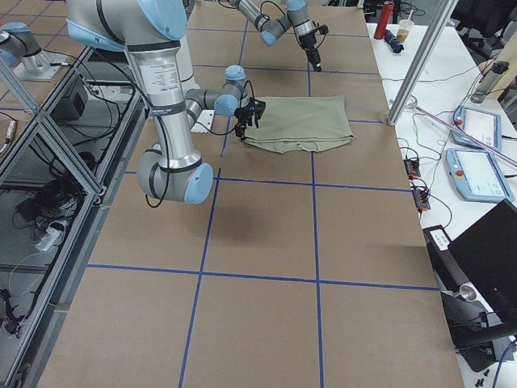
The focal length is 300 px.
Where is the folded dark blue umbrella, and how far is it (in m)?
(390, 39), 2.027 m
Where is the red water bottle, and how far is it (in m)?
(387, 12), 1.935 m
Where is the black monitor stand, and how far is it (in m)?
(479, 336), 0.897 m
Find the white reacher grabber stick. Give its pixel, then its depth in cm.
(445, 123), 158.4 cm
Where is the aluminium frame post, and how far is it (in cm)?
(430, 41), 109.4 cm
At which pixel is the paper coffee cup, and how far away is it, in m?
(405, 26), 2.008 m
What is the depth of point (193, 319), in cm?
93.6
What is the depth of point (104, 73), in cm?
309.2
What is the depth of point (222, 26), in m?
1.98
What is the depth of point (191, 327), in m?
0.92
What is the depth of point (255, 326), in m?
0.92
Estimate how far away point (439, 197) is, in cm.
132.3
